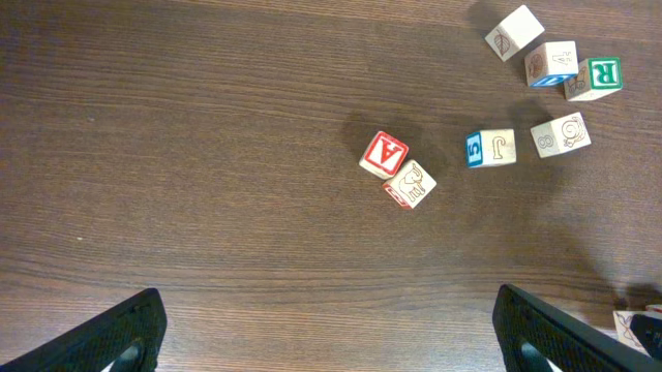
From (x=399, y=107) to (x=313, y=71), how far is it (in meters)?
0.089

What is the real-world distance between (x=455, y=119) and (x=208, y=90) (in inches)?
9.32

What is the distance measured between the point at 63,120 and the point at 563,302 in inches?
19.49

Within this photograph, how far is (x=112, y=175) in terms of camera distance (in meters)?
0.301

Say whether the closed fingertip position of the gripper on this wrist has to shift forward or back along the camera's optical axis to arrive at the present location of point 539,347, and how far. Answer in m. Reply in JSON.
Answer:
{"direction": "back", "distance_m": 0.019}

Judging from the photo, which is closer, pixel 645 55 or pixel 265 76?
pixel 265 76

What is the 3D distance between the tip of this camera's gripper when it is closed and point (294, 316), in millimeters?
224

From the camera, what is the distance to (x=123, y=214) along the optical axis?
29.9 cm

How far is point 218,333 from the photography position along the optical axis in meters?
0.296

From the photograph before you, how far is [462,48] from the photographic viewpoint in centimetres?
33.1

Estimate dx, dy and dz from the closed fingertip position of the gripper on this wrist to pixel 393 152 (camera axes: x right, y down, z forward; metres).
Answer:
(0.053, -0.063, 0.191)

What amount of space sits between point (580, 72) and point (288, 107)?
0.276m

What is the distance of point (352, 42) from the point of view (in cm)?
32.5

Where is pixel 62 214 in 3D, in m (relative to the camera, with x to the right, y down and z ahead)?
(-0.240, 0.024, 0.296)

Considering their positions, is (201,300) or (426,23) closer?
(201,300)

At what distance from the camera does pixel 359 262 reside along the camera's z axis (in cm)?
30.8

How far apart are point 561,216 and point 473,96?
14.4 cm

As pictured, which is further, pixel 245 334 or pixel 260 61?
pixel 260 61

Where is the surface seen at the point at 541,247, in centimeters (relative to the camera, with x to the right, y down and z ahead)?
(20.0, 5.8, 31.9)

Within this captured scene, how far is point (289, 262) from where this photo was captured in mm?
304

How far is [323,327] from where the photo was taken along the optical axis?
0.989 feet

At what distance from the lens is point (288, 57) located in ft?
1.049

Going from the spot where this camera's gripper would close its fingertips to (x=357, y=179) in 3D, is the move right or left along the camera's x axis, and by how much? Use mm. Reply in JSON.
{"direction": "right", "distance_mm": 25}

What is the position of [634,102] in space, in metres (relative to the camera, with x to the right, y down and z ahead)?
(0.306, -0.086, 0.337)

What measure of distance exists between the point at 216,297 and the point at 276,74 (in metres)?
0.211
